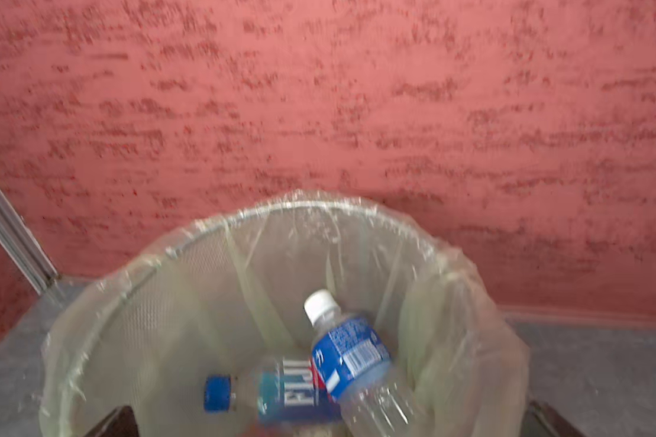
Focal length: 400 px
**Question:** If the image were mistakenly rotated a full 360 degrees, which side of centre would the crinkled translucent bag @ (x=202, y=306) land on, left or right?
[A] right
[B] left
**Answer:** [B] left

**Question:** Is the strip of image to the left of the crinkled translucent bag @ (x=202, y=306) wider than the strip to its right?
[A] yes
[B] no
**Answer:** [B] no

